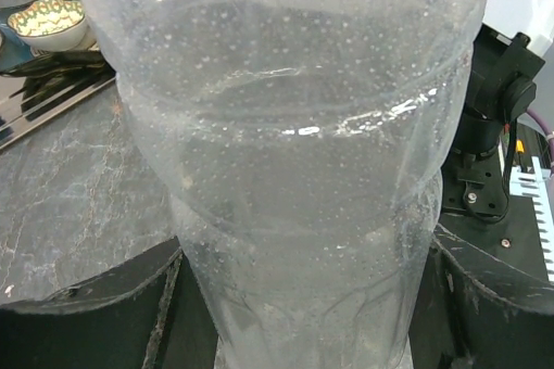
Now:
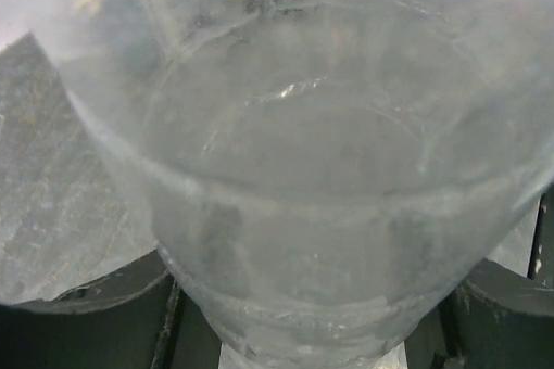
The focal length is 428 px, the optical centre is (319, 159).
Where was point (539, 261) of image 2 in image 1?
hidden
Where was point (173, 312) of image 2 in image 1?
on the gripper
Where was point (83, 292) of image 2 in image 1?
on the gripper
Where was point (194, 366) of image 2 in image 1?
on the gripper
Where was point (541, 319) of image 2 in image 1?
on the gripper
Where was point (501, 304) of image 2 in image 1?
on the gripper
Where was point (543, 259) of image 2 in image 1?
hidden
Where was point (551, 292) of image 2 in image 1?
on the gripper
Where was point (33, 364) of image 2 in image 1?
on the gripper
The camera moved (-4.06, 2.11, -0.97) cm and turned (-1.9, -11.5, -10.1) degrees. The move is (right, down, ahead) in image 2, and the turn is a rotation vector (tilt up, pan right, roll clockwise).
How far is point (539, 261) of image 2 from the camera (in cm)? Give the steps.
Match in image 1: hidden, so can't triangulate
Estimated depth ≈ 37.5 cm
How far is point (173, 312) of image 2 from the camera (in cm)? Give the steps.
Match in image 1: it moves with the camera, so can't triangulate
Estimated depth ≈ 8.4 cm
